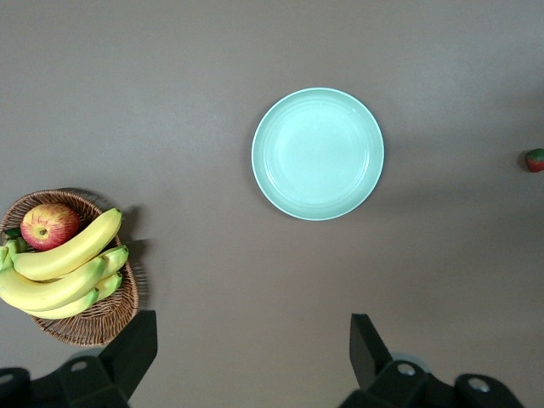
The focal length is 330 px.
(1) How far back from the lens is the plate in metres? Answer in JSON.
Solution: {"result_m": 0.513}
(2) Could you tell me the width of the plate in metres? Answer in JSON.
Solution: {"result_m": 0.202}
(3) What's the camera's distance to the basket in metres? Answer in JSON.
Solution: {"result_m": 0.584}
